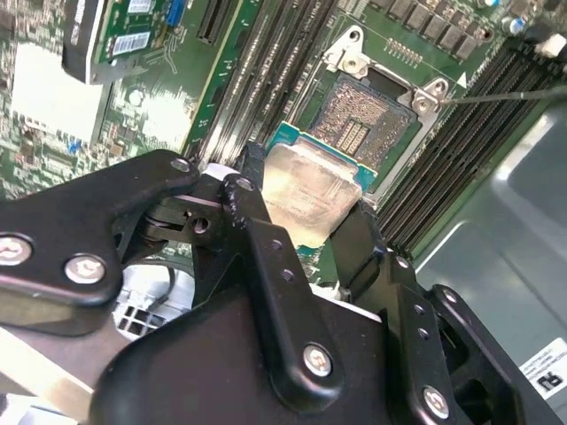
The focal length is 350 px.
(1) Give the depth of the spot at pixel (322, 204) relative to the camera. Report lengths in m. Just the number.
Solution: 0.146
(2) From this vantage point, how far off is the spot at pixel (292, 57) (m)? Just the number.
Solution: 0.186
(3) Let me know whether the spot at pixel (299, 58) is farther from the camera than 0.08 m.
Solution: yep
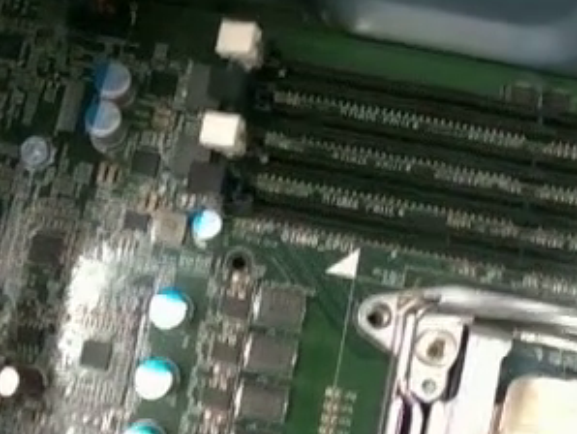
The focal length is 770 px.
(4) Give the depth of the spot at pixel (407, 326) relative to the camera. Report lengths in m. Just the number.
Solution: 0.164
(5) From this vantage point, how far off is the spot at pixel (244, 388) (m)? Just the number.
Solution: 0.158
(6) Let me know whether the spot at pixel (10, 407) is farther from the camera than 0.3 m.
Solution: nope
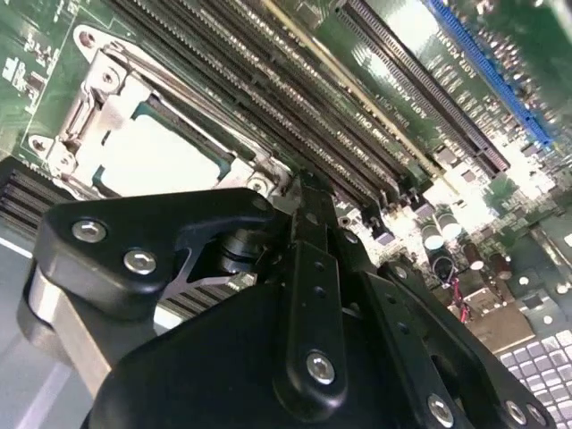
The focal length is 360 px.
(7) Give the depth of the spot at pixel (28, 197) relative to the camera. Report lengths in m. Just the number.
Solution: 0.168
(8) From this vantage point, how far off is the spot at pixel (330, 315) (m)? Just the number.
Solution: 0.076
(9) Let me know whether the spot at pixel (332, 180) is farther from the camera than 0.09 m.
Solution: yep
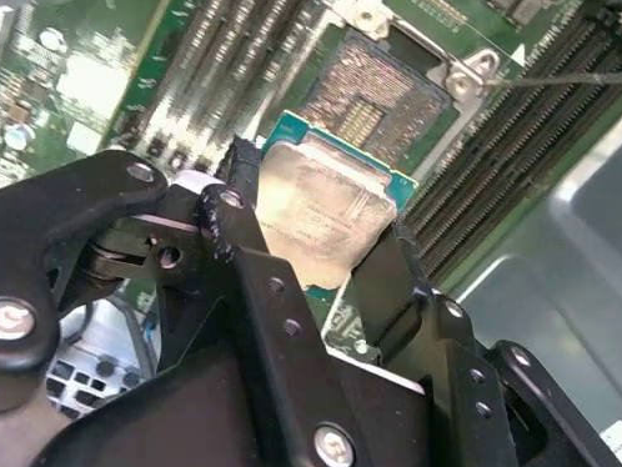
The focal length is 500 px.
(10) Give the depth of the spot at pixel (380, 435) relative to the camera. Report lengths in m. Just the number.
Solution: 0.077
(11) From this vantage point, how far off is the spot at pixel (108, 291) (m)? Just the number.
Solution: 0.096
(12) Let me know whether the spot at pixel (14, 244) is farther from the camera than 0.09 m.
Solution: nope
